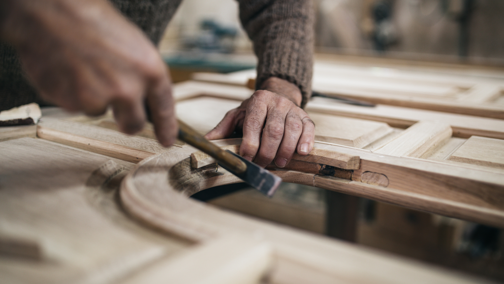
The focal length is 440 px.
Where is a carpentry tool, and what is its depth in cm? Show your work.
Pixel: (232, 161)
Endpoints: (179, 128), (275, 189)
Size in the image = √((275 - 179)² + (189 - 128)²) = 114 px
True size ≈ 14.0 cm
Distance from the camera = focal length × true size / size in the image = 440 × 14.0 / 114 = 54.0 cm
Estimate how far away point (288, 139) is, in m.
0.607
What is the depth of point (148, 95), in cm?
45.2
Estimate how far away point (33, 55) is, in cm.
40.9
